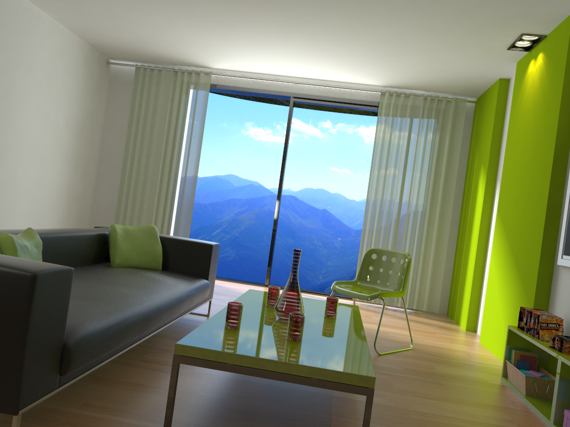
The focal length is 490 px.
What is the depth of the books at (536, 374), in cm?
312.8
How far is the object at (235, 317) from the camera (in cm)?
239.9
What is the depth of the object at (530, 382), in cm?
319.4
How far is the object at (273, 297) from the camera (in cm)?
311.1
